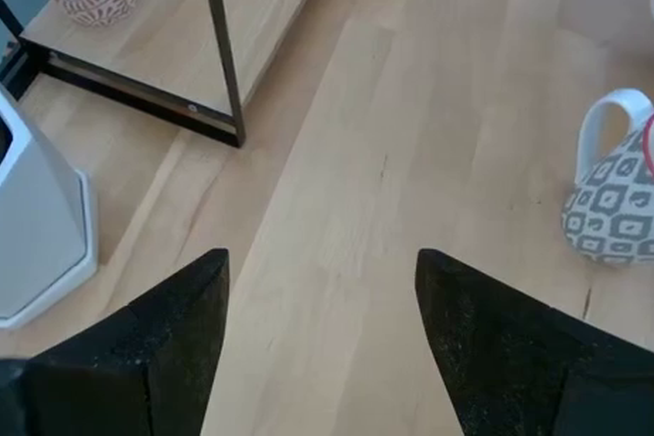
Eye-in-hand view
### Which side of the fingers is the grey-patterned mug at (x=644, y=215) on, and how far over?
right by 0.203 meters

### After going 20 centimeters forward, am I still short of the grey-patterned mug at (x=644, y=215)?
no

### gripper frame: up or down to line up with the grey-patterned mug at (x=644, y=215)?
down

